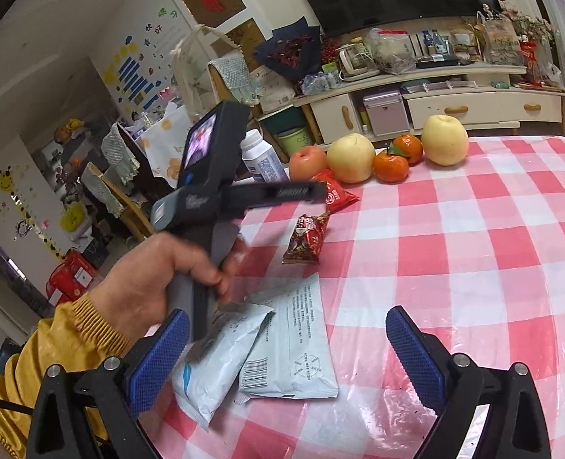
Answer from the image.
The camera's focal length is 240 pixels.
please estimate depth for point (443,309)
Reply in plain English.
The camera is separated from point (443,309) by 17.3 cm.
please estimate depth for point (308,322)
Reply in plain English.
The camera is separated from point (308,322) by 21.6 cm.
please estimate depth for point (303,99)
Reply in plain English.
The camera is separated from point (303,99) by 129.5 cm.
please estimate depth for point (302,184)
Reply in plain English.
The camera is separated from point (302,184) by 21.1 cm.
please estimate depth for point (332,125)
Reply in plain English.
The camera is separated from point (332,125) by 134.4 cm.
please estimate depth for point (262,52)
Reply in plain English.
The camera is separated from point (262,52) by 124.3 cm.
